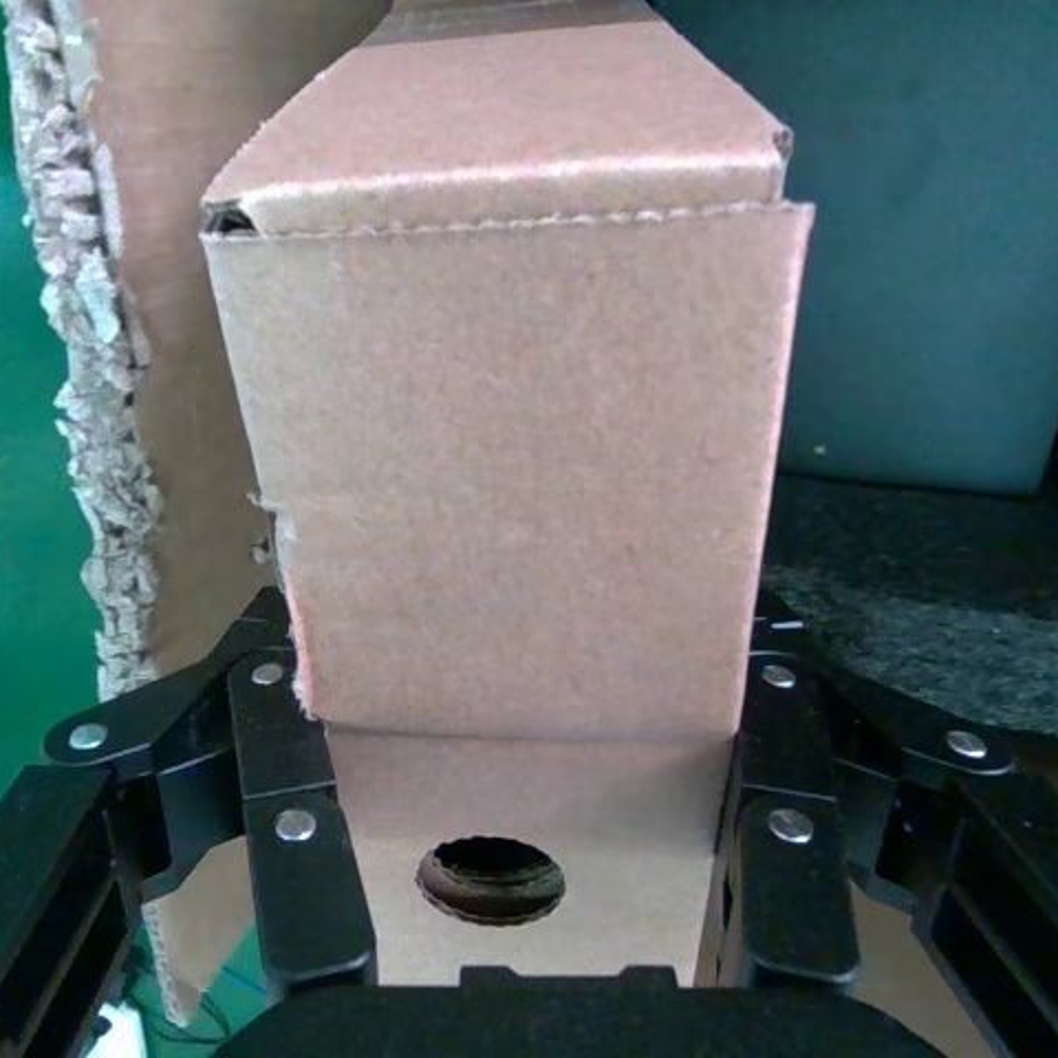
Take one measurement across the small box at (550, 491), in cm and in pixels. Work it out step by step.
Physical size ~ 5.5 cm
Edges: (258, 491), (770, 491)
Size in pixels = 770 - 258 = 512 px
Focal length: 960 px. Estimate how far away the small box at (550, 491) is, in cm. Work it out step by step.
Depth = focal length * physical size / size in pixels = 960 * 5.5 / 512 = 10.3 cm
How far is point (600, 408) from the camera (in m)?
0.098
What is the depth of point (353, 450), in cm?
10.3
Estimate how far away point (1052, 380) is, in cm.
35.7
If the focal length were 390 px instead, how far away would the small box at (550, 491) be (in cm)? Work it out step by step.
Depth = focal length * physical size / size in pixels = 390 * 5.5 / 512 = 4.2 cm
